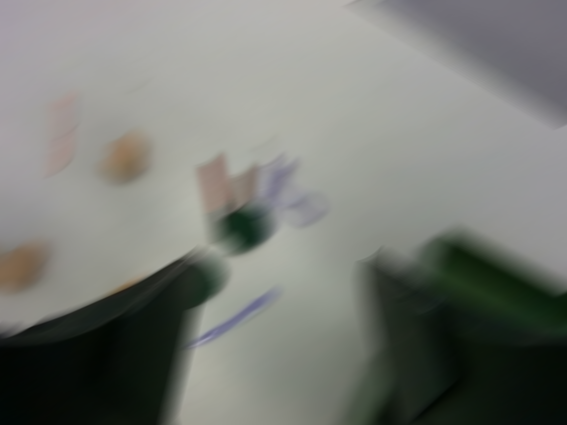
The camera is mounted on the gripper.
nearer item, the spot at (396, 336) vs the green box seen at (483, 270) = spot at (396, 336)
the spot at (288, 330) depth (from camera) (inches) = 16.2
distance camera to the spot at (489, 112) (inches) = 18.3
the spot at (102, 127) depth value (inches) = 17.9
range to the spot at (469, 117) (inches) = 18.3
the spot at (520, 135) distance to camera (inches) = 18.1
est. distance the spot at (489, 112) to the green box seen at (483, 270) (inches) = 11.7
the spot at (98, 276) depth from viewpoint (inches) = 16.5
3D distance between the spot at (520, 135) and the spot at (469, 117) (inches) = 2.8
